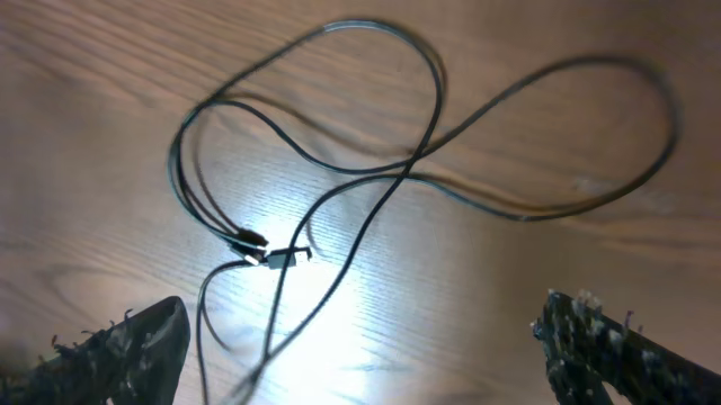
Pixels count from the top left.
The surface at (606, 55) or the surface at (659, 331): which one is farther away from the camera? The surface at (659, 331)
How much distance separates the camera from the surface at (272, 197)? About 34.6 cm
How far is the surface at (248, 242) from where the picture was taken? About 35.7 cm
I'd like to know the distance between the surface at (248, 242) and the surface at (340, 230). About 9.3 cm
How long would a straight line from the surface at (272, 197) to the surface at (595, 284) be? About 30.5 cm
Quick one: depth of the surface at (364, 68)? About 30.8 cm
From the camera, how far is the surface at (340, 230)? About 34.5 cm
What's the depth of the surface at (595, 284) in this frame? About 32.5 cm
